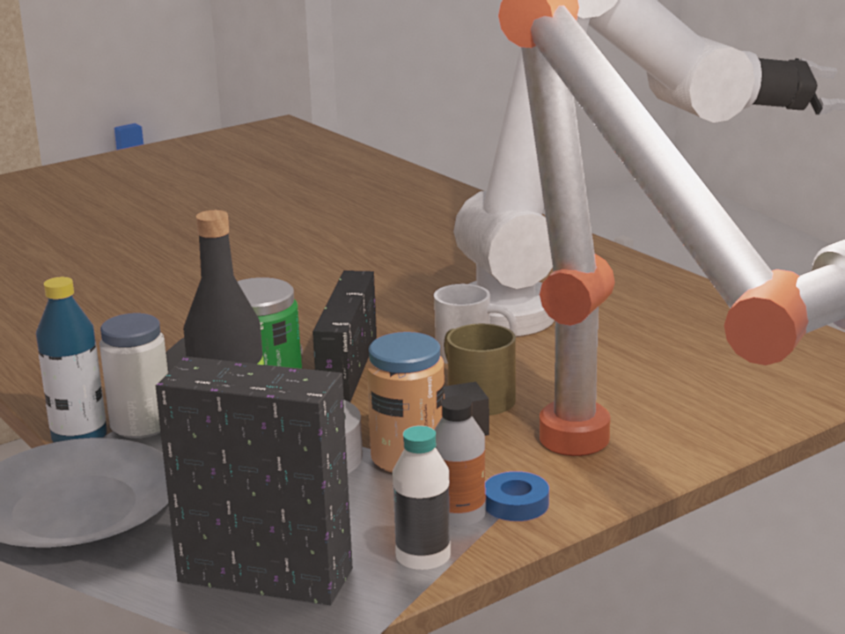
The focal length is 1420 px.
<question>Give me the range from the camera to the box @ (257, 477). Answer in m. Answer in a sentence.</question>
<answer>The box @ (257, 477) is at a depth of 1.26 m.</answer>
<question>What's the depth of the bottle @ (462, 460) in this frame in m? Answer in a sentence.</question>
<answer>The distance between the camera and the bottle @ (462, 460) comes out to 1.38 m.</answer>
<question>i need the depth for the jar @ (402, 391)
Answer in m. Answer in a sentence.</question>
<answer>In camera coordinates, the jar @ (402, 391) has a depth of 1.46 m.</answer>
